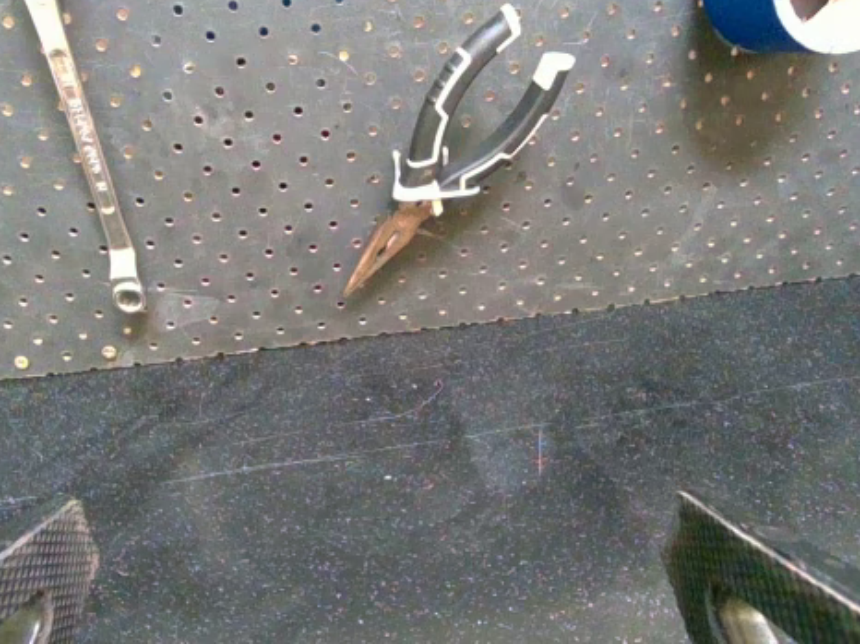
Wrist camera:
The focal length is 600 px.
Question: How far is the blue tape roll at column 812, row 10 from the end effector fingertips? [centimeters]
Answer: approx. 37.7 centimetres

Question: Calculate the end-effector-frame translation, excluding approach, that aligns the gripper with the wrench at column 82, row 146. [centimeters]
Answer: left 15.7 centimetres, up 1.5 centimetres

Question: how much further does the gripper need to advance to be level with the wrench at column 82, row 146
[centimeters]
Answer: approx. 22.5 centimetres

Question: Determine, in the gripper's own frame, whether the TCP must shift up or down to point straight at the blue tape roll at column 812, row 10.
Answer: up

